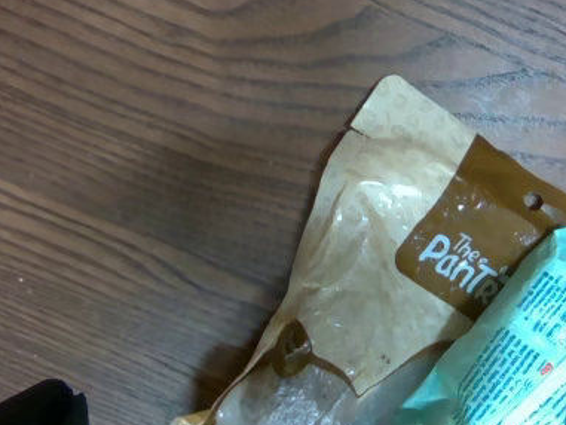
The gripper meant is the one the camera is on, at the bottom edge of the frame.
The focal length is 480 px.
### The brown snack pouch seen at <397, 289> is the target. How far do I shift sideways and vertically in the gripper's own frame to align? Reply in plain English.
It's 35 millimeters to the right and 27 millimeters down.

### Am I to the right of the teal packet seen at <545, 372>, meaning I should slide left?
No

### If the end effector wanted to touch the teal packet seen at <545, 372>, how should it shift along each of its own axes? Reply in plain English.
The fingertips will meet the teal packet seen at <545, 372> after a gripper-frame move of 86 millimeters to the right, 47 millimeters down and 63 millimeters forward.

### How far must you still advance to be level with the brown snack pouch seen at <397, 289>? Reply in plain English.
88 millimeters forward.

